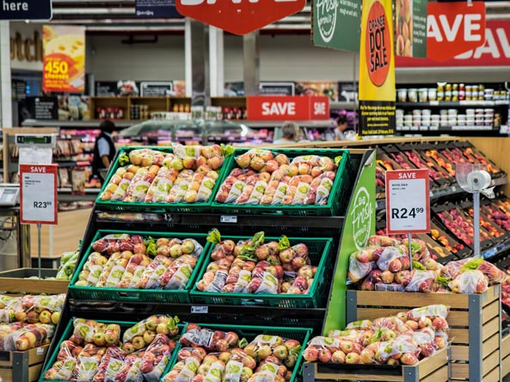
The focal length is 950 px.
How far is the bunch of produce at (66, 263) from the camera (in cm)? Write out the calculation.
Edges: (71, 251), (63, 280)
Real size ≈ 16.5 cm
Size in pixels = √((71 - 63)² + (280 - 251)²) = 30 px
Distance from the camera = focal length · real size / size in pixels = 950 · 16.5 / 30 = 522.5 cm
